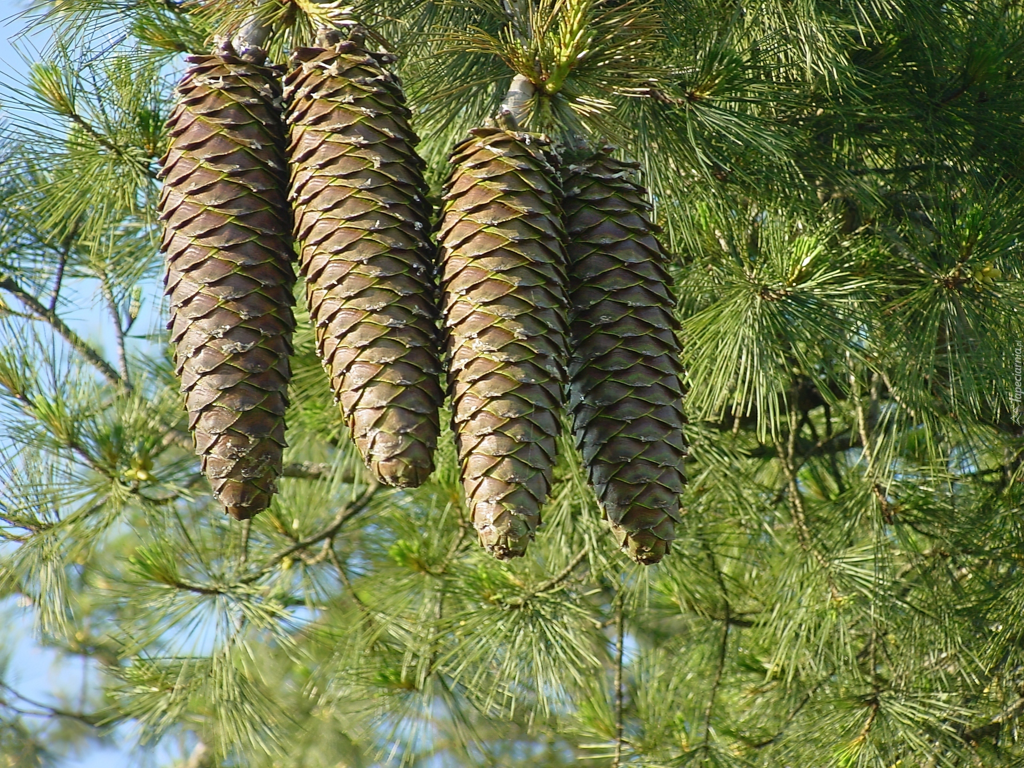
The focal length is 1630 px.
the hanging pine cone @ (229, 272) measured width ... 7.6 centimeters.
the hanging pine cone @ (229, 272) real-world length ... 29.5 centimeters.
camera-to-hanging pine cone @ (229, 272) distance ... 100.5 centimeters.
